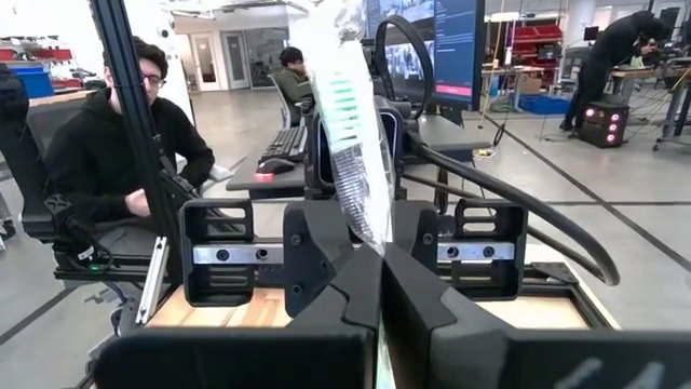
| more remote of the point at (253, 78) and the point at (500, 263) | The point at (253, 78). |
| distance camera to the point at (122, 30) | 0.52 m. |
| depth reading for the point at (529, 86) | 5.47 m. |
| the point at (71, 340) camera range | 1.68 m. |
| distance between the point at (71, 340) and the point at (599, 71) | 5.33 m. |
| the point at (599, 71) distance to camera | 4.04 m. |
